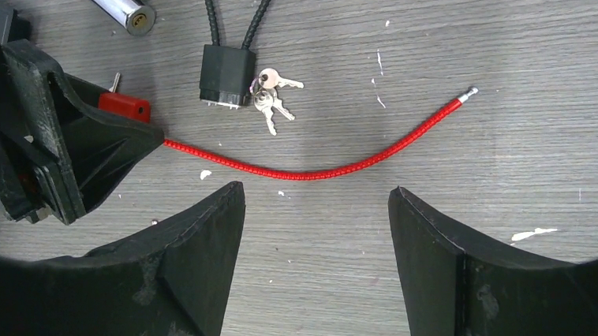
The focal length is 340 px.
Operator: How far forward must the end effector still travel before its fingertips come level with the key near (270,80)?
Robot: Around 4in to go.
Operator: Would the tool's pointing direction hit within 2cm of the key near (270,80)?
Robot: no
